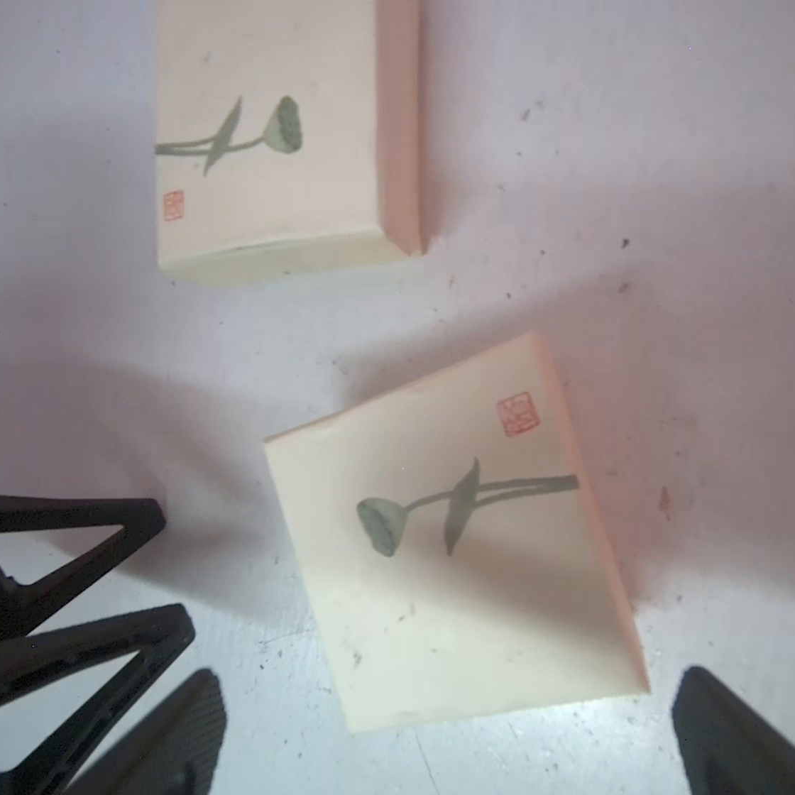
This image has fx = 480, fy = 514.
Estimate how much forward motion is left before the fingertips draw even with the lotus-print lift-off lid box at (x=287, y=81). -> 116 millimeters.
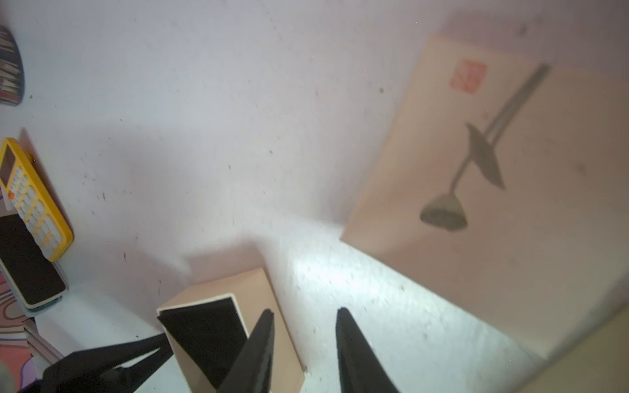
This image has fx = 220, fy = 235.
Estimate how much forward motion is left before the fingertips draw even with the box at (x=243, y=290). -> 39 millimeters.
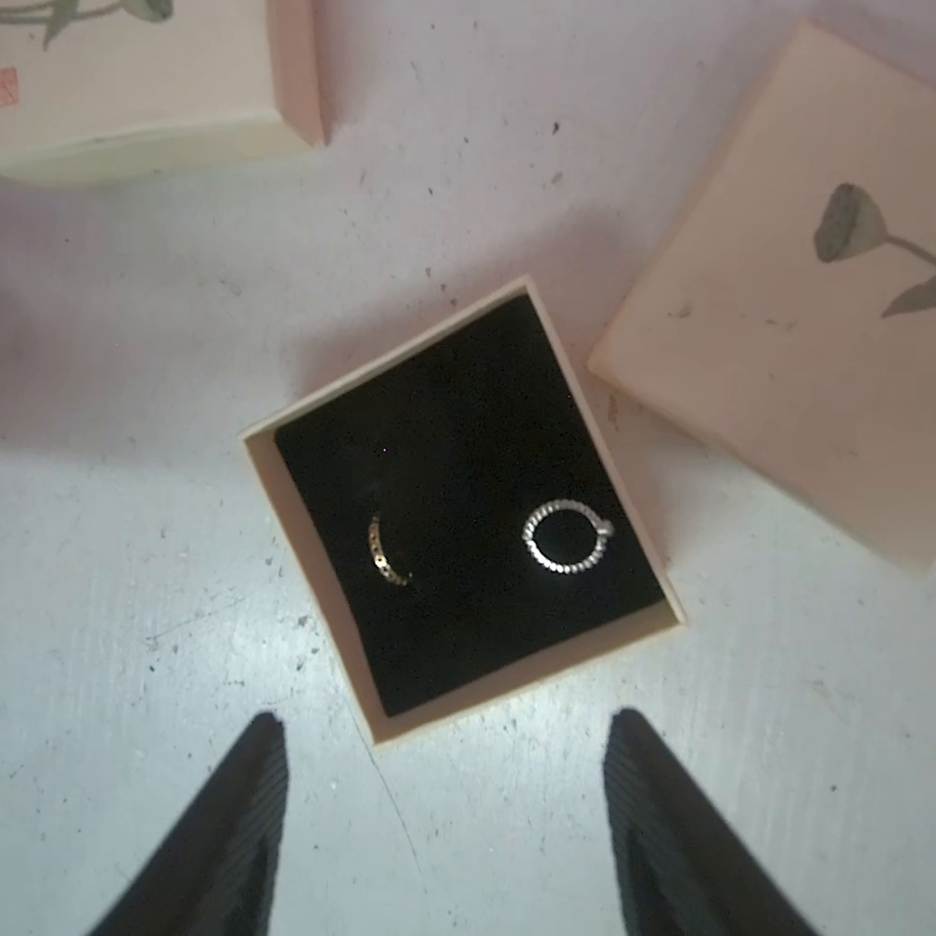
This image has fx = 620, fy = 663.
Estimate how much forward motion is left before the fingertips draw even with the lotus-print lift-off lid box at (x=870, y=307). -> 79 millimeters.
